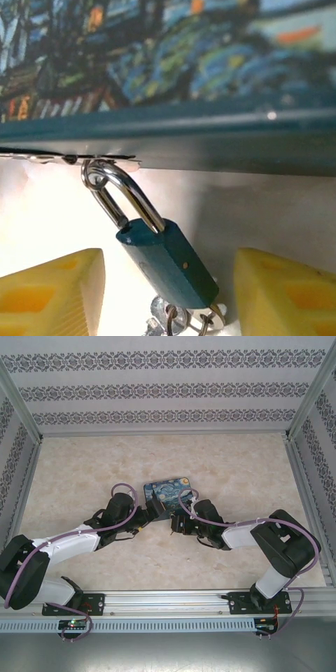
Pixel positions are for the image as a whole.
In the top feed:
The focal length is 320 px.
- What's the z-distance of the padlock at <164, 259> from the camera? In m, please. Format: JSON
- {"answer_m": 0.082}
- In the eye-in-hand camera, how far vertically is the padlock at <164, 259> from the gripper's approach line? In m, please. Format: JSON Positive means down.
- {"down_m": -0.010}
